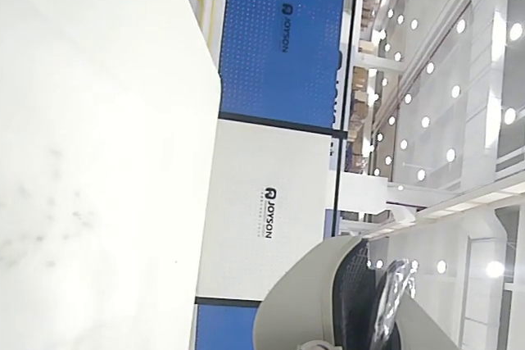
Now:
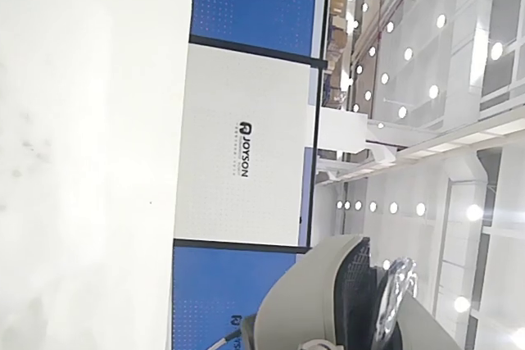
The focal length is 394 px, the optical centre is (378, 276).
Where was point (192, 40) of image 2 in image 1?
[222, 117]
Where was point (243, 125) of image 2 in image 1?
[268, 191]
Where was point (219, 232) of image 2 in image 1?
[244, 290]
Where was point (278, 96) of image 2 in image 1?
[302, 163]
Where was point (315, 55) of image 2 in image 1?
[336, 126]
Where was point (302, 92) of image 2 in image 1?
[324, 159]
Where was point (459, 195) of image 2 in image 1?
[479, 252]
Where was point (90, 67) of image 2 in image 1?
[131, 151]
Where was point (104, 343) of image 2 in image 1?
out of view
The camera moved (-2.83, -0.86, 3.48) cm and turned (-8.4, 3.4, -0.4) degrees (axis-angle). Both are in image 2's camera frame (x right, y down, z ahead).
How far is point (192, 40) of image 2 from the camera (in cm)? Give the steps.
Match in image 1: (222, 117)
Lens distortion: too large to triangulate
Depth by eye ≈ 244.7 cm
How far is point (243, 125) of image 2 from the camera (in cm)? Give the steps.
Match in image 1: (268, 191)
Lens distortion: small
With the camera's turn undone = (268, 191) rotated by (8.4, -3.4, 0.4) degrees = (238, 125)
Shift in x = 238 - 243 = -5 px, too small to triangulate
Depth by eye ≈ 257.6 cm
